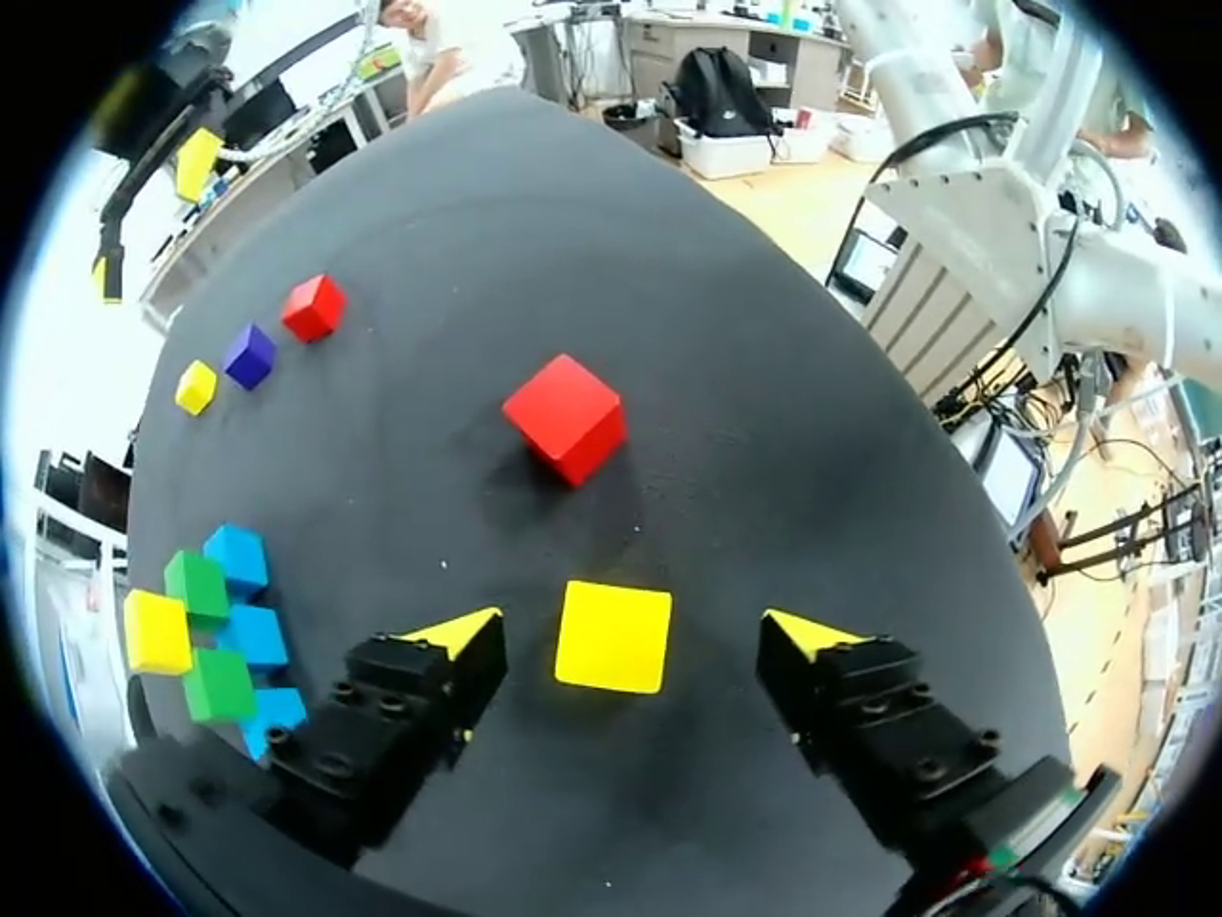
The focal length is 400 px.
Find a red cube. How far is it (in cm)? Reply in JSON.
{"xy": [566, 411], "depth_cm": 12.9}
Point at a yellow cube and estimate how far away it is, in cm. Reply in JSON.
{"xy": [613, 625], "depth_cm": 10.6}
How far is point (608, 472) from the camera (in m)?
0.153
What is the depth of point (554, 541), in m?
0.145
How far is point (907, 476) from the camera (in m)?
0.144
